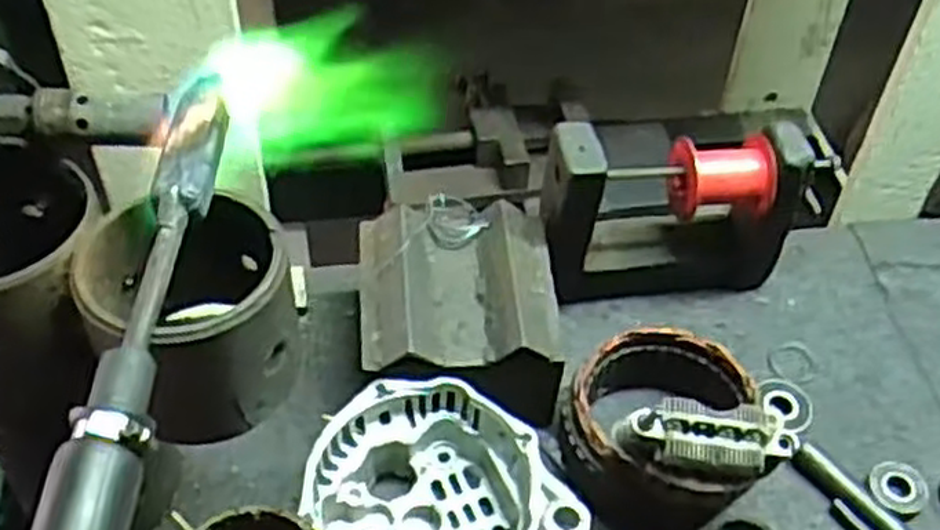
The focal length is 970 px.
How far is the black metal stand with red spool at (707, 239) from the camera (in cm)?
65.0
